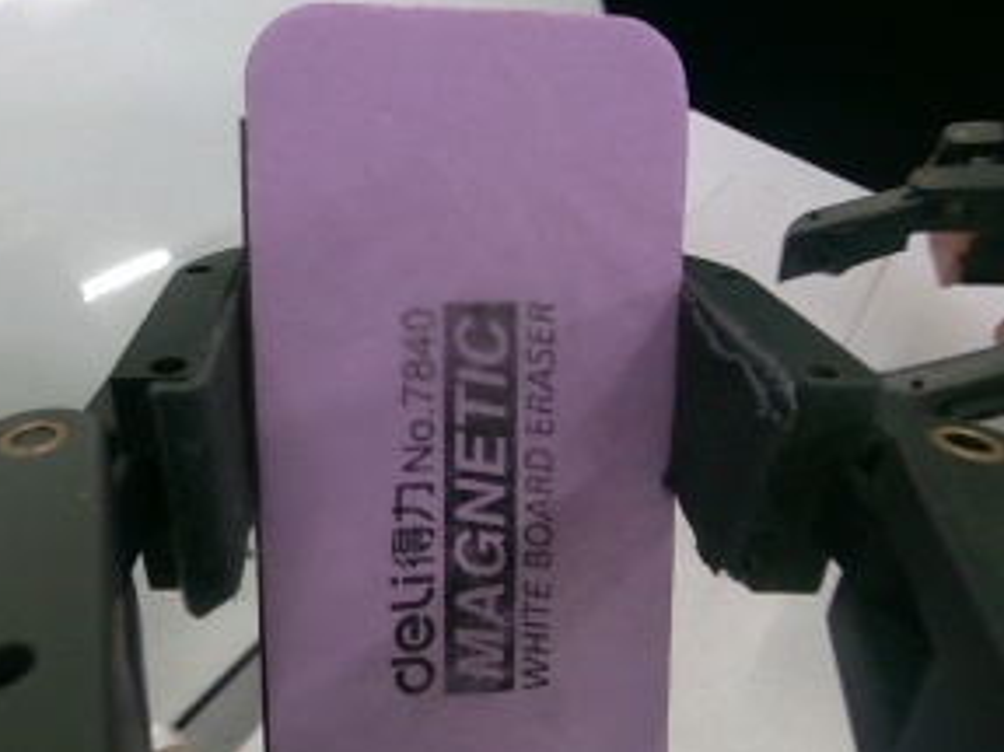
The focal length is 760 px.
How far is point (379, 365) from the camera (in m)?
0.095
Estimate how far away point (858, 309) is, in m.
0.364
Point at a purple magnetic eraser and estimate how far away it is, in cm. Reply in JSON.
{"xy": [463, 134], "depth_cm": 9.4}
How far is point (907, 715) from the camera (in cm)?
6.9
